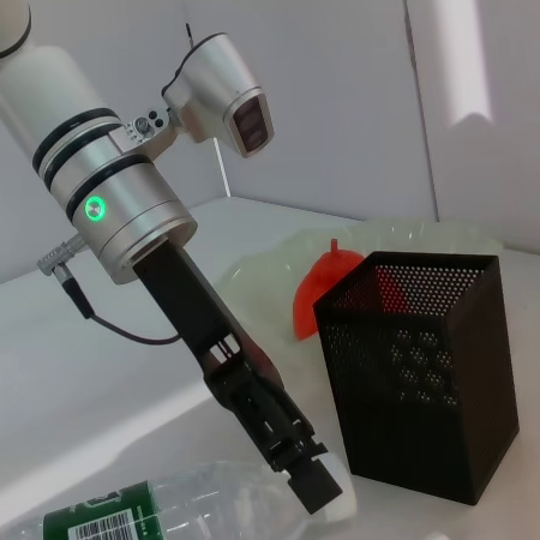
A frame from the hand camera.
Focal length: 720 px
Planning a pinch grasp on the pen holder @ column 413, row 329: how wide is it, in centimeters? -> 9.6 cm
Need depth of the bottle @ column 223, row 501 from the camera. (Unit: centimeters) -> 35.6 cm
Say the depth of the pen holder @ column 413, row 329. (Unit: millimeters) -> 352 mm
